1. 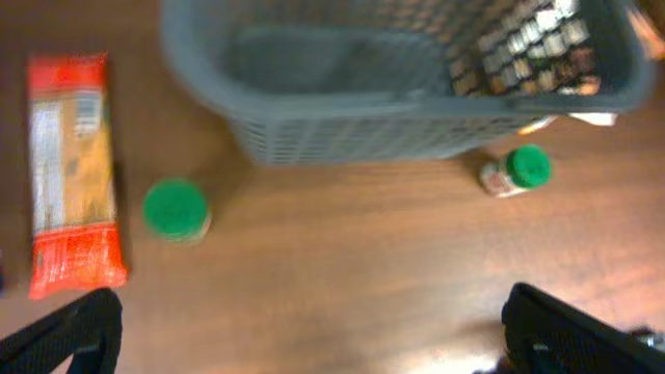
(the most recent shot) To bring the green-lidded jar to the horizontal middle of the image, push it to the right.
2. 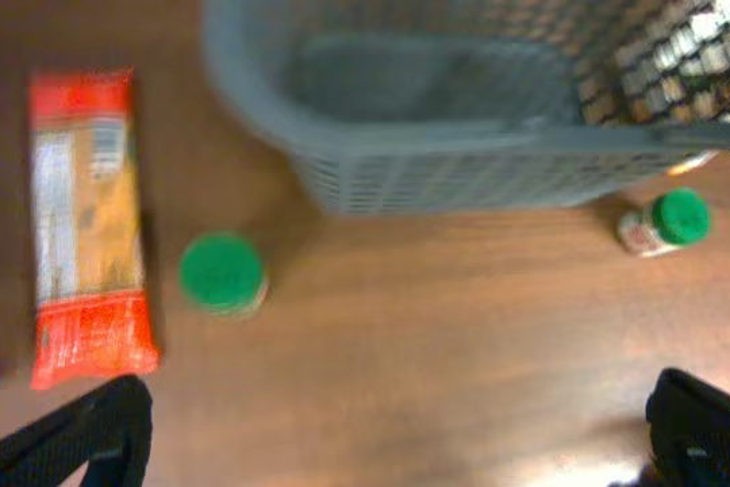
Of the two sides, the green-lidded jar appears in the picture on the left.
